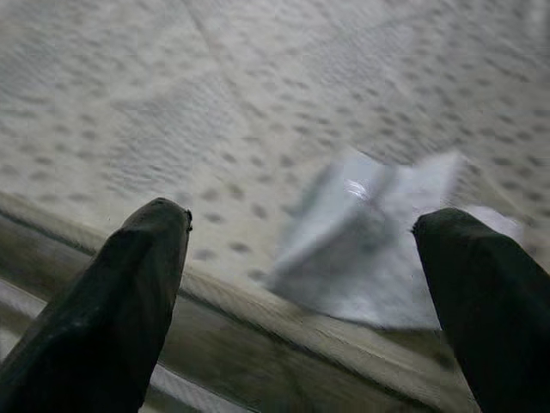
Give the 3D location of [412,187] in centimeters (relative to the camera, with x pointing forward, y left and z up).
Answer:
(14.7, -5.8, 0.7)

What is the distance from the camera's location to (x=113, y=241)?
0.233 feet

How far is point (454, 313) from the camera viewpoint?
0.267 ft

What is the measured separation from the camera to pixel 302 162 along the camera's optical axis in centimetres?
19.8

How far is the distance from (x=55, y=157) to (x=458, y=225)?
21.9 cm

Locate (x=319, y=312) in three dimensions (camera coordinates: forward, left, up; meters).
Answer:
(0.143, -0.019, -0.045)

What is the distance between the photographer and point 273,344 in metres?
0.145

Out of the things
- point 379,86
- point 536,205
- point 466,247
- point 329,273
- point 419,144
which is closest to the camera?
point 466,247

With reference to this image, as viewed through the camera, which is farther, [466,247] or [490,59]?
[490,59]

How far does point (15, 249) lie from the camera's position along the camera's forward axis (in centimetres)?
19.1

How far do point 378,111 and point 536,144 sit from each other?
91 mm

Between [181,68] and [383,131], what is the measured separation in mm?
153

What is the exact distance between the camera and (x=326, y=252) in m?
0.126

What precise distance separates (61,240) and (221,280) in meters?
0.089

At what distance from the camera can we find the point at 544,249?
16.0 centimetres

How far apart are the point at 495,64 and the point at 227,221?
221mm

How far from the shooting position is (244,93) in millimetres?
238

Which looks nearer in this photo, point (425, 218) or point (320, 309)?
point (425, 218)

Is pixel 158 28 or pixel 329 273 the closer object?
pixel 329 273

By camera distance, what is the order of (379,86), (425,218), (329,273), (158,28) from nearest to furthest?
(425,218) < (329,273) < (379,86) < (158,28)

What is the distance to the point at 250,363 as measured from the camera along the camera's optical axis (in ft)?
0.490

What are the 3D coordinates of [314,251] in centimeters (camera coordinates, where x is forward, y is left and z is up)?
(12.5, -1.5, -1.7)

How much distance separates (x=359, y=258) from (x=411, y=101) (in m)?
0.139
